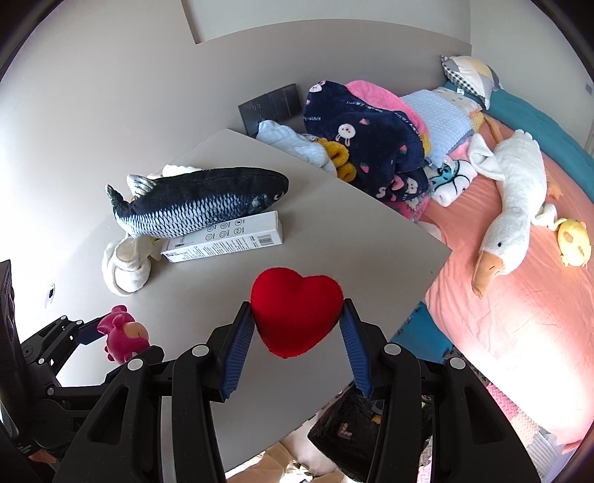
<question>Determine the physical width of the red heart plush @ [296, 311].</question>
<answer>1.7 inches</answer>
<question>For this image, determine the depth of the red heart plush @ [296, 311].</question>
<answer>4.1 inches</answer>
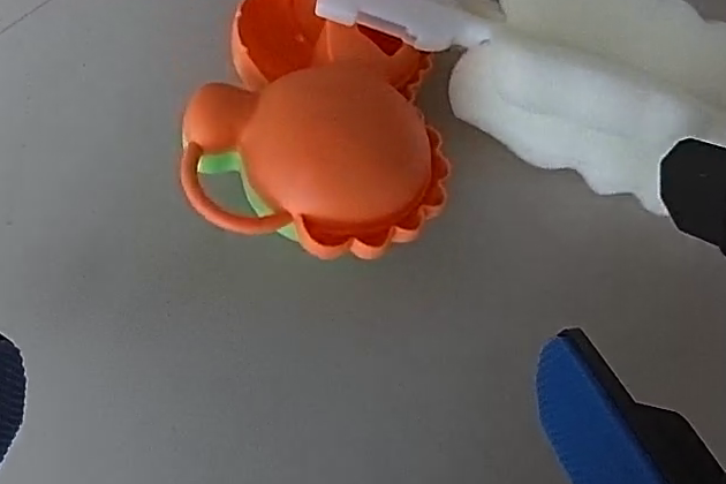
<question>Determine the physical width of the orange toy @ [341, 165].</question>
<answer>1.4 inches</answer>
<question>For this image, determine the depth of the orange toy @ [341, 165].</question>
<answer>5.1 inches</answer>
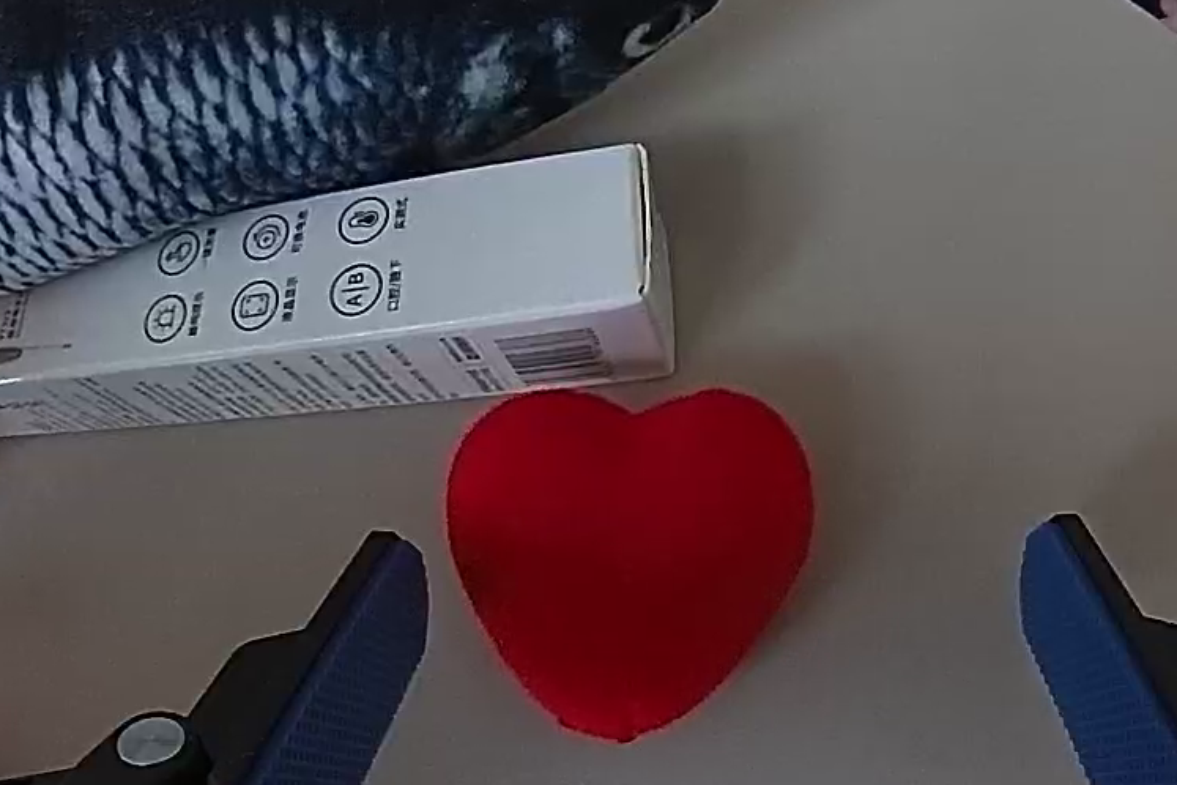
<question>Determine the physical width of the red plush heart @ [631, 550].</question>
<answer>1.7 inches</answer>
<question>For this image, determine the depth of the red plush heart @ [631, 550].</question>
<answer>4.5 inches</answer>
